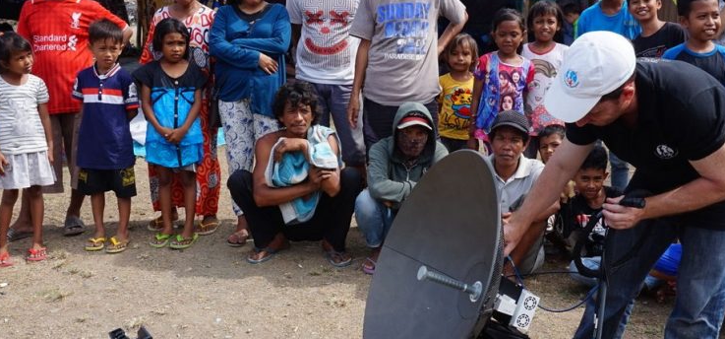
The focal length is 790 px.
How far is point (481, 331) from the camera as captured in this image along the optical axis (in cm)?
246

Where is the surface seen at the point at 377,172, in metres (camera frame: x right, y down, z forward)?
(0.09, 0.02, 4.83)

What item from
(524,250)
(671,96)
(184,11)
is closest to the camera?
(671,96)

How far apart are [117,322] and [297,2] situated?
7.48ft

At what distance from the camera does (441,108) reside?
542 cm

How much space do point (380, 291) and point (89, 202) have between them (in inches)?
178

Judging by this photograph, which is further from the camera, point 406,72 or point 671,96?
point 406,72

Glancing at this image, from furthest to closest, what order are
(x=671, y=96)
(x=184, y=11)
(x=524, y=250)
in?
(x=184, y=11) → (x=524, y=250) → (x=671, y=96)

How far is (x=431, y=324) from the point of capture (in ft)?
8.55

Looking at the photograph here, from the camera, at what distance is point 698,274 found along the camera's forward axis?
2.81 metres

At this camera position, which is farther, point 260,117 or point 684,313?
point 260,117

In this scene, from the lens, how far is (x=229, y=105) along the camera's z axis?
538 cm

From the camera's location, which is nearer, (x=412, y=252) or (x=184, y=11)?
(x=412, y=252)

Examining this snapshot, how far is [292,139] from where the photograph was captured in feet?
16.4

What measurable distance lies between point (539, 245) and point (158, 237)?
8.41 ft

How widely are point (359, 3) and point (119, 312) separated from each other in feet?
7.57

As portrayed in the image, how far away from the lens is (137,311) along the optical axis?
4.43m

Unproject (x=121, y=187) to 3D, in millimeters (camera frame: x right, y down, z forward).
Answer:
(-1588, 115, 5377)

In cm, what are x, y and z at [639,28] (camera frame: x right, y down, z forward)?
(175, -89, 487)

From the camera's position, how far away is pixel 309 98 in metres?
4.96

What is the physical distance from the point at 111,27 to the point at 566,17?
4.73 m

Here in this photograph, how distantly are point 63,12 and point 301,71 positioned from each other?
1745mm

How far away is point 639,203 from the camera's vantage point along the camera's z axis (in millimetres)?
2578
